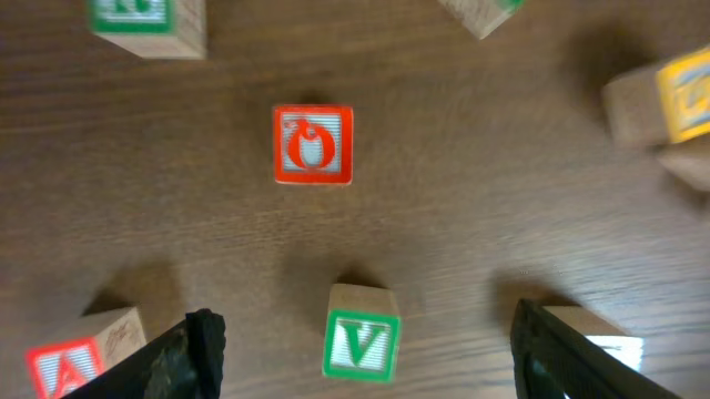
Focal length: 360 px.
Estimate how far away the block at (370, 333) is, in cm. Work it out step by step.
Real size ≈ 3.2 cm
Edges: (326, 329), (400, 337)
Apparent size = √((400 − 326)² + (337 − 329)²) = 74 px
Depth = focal length × real size ÷ apparent size = 360 × 3.2 ÷ 74 = 15.6 cm
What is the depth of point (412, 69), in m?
0.173
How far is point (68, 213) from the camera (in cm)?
17.7
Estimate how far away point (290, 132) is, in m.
0.145
